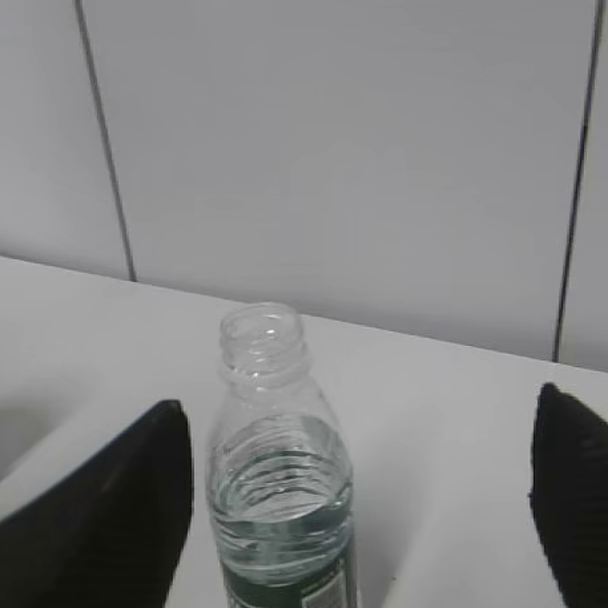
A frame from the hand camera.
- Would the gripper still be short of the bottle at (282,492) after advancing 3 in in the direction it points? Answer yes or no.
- Yes
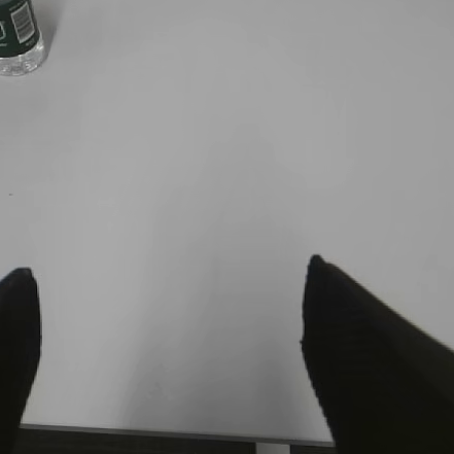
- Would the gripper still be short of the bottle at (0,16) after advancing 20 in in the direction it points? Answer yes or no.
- No
